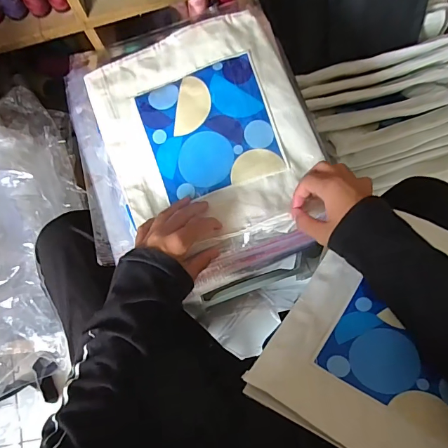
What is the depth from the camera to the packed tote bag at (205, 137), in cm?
49.0
